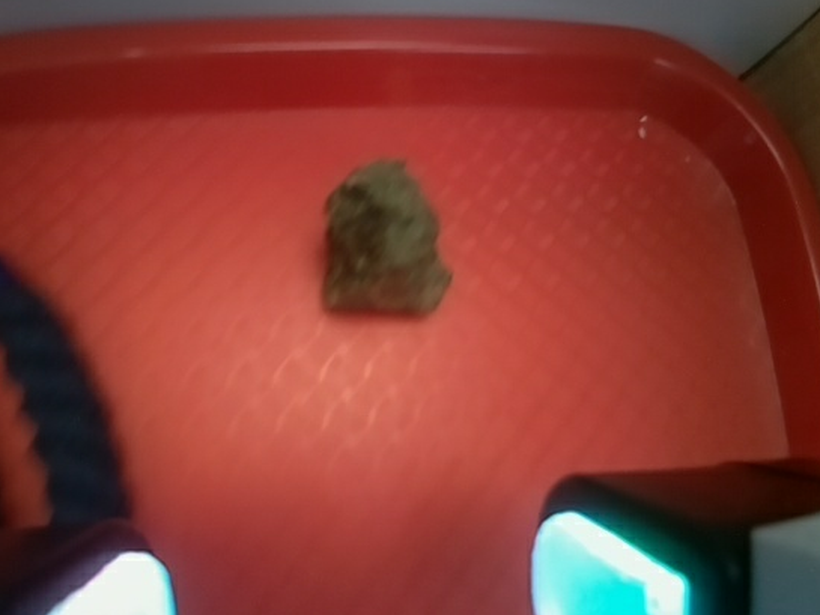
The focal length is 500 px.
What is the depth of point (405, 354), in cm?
13.2
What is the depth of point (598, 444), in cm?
13.4
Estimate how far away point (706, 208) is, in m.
0.150
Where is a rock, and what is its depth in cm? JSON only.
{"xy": [382, 244], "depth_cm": 10.6}
